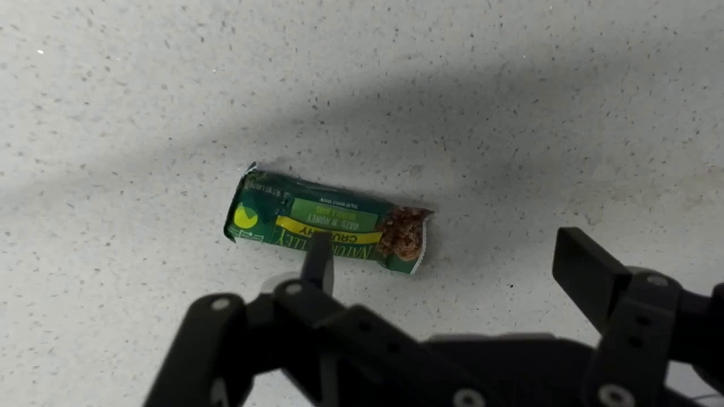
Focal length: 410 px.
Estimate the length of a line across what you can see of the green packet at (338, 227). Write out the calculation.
Real size ≈ 12.6 cm
Edges: (233, 199), (424, 251)
Apparent size = √((424 − 233)² + (251 − 199)²) = 198 px
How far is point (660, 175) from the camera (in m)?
0.313
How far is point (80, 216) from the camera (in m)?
0.242
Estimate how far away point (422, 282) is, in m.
0.312
